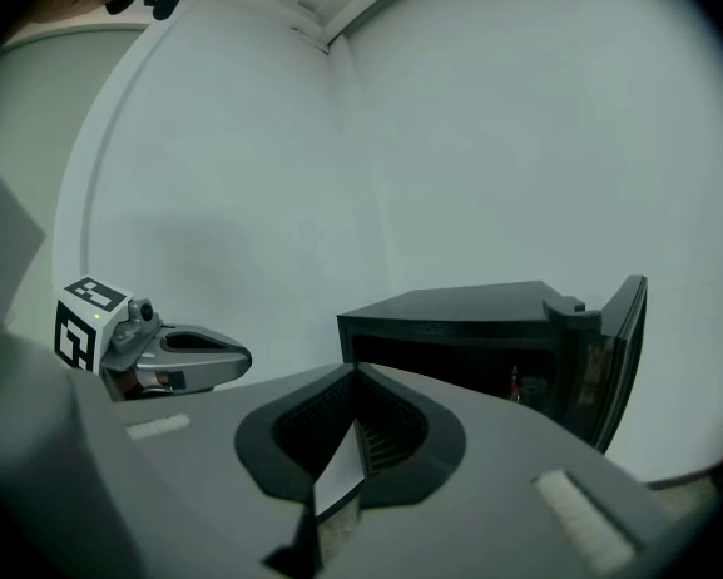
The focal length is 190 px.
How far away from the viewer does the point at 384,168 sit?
687mm

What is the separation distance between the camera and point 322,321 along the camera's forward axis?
673 mm

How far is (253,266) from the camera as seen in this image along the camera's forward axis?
0.511m

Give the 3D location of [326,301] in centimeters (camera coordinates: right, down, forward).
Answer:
(-12.8, 4.4, 68.6)

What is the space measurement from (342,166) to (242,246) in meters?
0.579

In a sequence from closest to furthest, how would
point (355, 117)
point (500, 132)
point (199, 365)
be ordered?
1. point (199, 365)
2. point (500, 132)
3. point (355, 117)

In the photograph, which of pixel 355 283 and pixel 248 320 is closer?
pixel 248 320

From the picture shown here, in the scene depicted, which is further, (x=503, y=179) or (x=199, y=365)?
(x=503, y=179)

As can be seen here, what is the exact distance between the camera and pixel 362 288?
821 mm

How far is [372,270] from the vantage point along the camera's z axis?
796mm

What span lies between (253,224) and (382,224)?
475mm

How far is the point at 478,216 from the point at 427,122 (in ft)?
1.343

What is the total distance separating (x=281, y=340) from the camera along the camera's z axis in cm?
56.4

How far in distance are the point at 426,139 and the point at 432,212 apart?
282mm

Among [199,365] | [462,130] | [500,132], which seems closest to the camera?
[199,365]

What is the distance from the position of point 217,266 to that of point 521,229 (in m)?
0.857

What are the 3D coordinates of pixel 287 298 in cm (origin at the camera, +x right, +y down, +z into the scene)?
(-23.6, 3.2, 58.4)

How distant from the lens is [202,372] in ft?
0.421

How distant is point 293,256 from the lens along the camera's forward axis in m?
0.602

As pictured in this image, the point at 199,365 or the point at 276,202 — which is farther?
the point at 276,202

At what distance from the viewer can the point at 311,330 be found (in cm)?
64.0

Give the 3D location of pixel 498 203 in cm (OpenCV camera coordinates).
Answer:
(40.7, -24.8, 45.9)

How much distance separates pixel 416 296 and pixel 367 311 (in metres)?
0.189
